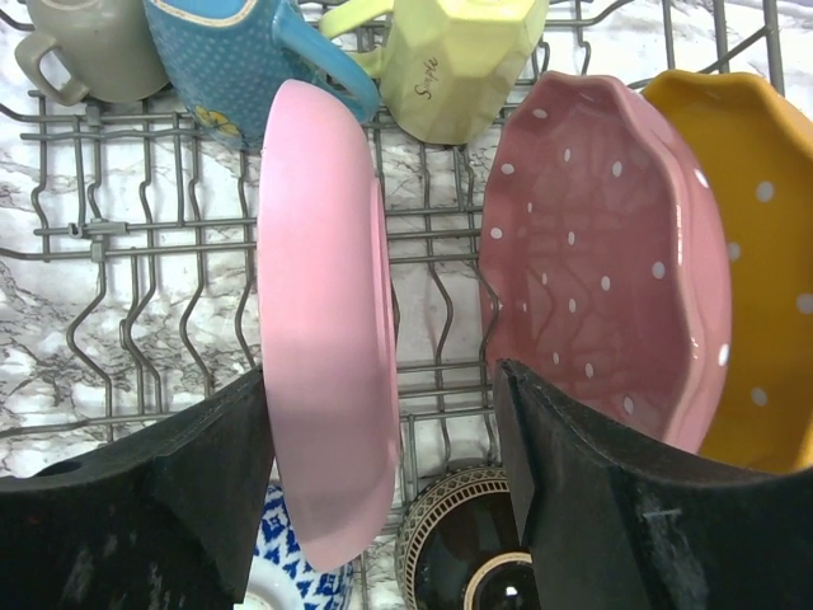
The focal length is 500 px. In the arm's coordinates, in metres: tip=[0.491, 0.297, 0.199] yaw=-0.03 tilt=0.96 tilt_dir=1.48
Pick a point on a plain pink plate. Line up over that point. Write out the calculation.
Plain pink plate: pixel (323, 263)
Going straight down, the gripper lands at: (390, 374)
Gap right in the picture ≈ -0.019 m
Gap up in the picture ≈ 0.030 m
Picture right, in the arm's axes = (cos(yaw), sin(yaw)) = (cos(-0.03), sin(-0.03)) = (1.000, -0.030)
Picture up, in the arm's axes = (-sin(yaw), cos(yaw)) = (0.030, 1.000)
Move = gap right * picture right + gap up * picture up = -0.019 * (1.000, -0.030) + 0.030 * (0.030, 1.000) = (-0.018, 0.031) m
New position = tip + move = (0.491, 0.297) + (-0.018, 0.031) = (0.473, 0.328) m
Distance to move = sqrt((-0.018)^2 + 0.031^2) = 0.036 m
Lined up already (within 0.02 m)? 0.036 >= 0.02, so no
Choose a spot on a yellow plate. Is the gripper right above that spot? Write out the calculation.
Yellow plate: pixel (750, 139)
Going straight down, the gripper lands at: (390, 374)
Gap right in the picture ≈ 0.138 m
Gap up in the picture ≈ 0.086 m
Picture right, in the arm's axes = (cos(yaw), sin(yaw)) = (cos(-0.03), sin(-0.03)) = (1.000, -0.030)
Picture up, in the arm's axes = (-sin(yaw), cos(yaw)) = (0.030, 1.000)
Move = gap right * picture right + gap up * picture up = 0.138 * (1.000, -0.030) + 0.086 * (0.030, 1.000) = (0.141, 0.082) m
New position = tip + move = (0.491, 0.297) + (0.141, 0.082) = (0.632, 0.379) m
Distance to move = sqrt(0.141^2 + 0.082^2) = 0.163 m
Lined up (within 0.02 m)? 0.163 >= 0.02, so no
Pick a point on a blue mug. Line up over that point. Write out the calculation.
Blue mug: pixel (230, 51)
Going straight down, the gripper lands at: (390, 374)
Gap right in the picture ≈ -0.067 m
Gap up in the picture ≈ 0.140 m
Picture right, in the arm's axes = (cos(yaw), sin(yaw)) = (cos(-0.03), sin(-0.03)) = (1.000, -0.030)
Picture up, in the arm's axes = (-sin(yaw), cos(yaw)) = (0.030, 1.000)
Move = gap right * picture right + gap up * picture up = -0.067 * (1.000, -0.030) + 0.140 * (0.030, 1.000) = (-0.063, 0.142) m
New position = tip + move = (0.491, 0.297) + (-0.063, 0.142) = (0.428, 0.439) m
Distance to move = sqrt((-0.063)^2 + 0.142^2) = 0.155 m
Lined up already (within 0.02 m)? 0.155 >= 0.02, so no
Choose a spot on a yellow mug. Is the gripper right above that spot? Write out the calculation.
Yellow mug: pixel (450, 62)
Going straight down, the gripper lands at: (390, 374)
Gap right in the picture ≈ 0.033 m
Gap up in the picture ≈ 0.143 m
Picture right, in the arm's axes = (cos(yaw), sin(yaw)) = (cos(-0.03), sin(-0.03)) = (1.000, -0.030)
Picture up, in the arm's axes = (-sin(yaw), cos(yaw)) = (0.030, 1.000)
Move = gap right * picture right + gap up * picture up = 0.033 * (1.000, -0.030) + 0.143 * (0.030, 1.000) = (0.037, 0.142) m
New position = tip + move = (0.491, 0.297) + (0.037, 0.142) = (0.528, 0.439) m
Distance to move = sqrt(0.037^2 + 0.142^2) = 0.147 m
Lined up (within 0.02 m)? 0.147 >= 0.02, so no
